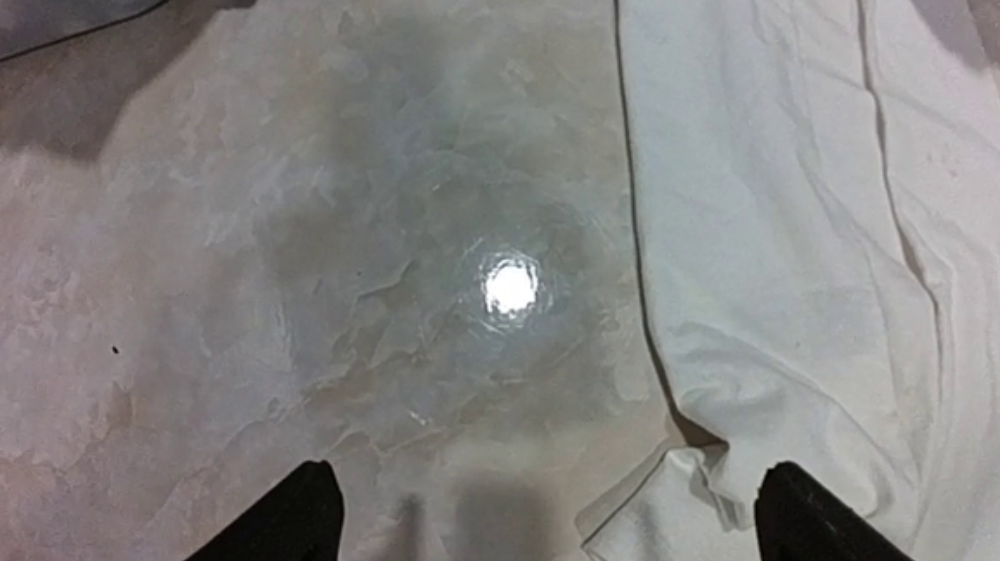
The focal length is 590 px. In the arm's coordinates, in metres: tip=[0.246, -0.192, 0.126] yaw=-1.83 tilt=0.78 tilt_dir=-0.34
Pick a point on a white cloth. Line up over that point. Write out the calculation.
White cloth: at (846, 293)
Where the gripper would land: (522, 446)
Error right in the image ≈ 0.140 m
Error up in the image ≈ 0.058 m
Image right, in the arm's axes = (cos(yaw), sin(yaw)) = (cos(-1.83), sin(-1.83)) = (-0.256, -0.967)
Image up, in the arm's axes = (-sin(yaw), cos(yaw)) = (0.967, -0.256)
Move = error right * image right + error up * image up = 0.140 * (-0.256, -0.967) + 0.058 * (0.967, -0.256) = (0.020, -0.150) m
Goal = tip + move = (0.246, -0.192) + (0.020, -0.150) = (0.266, -0.342) m
Length of the move = sqrt(0.020^2 + (-0.150)^2) = 0.151 m
Lined up already (within 0.02 m)? 0.151 >= 0.02, so no
